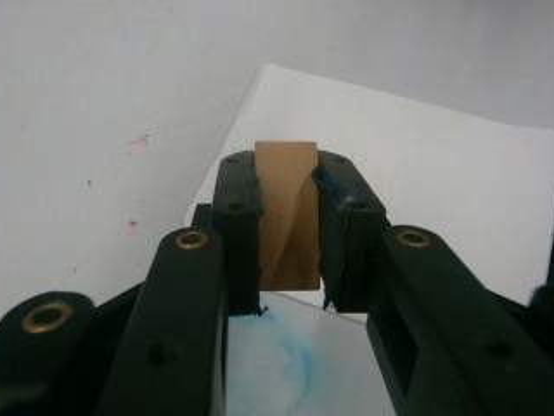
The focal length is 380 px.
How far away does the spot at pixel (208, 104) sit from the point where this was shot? 19.2 cm
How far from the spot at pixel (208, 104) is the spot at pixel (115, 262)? 9.0 cm
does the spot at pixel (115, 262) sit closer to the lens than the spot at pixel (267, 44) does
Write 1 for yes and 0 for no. 1
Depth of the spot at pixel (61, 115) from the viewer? 19.4 cm
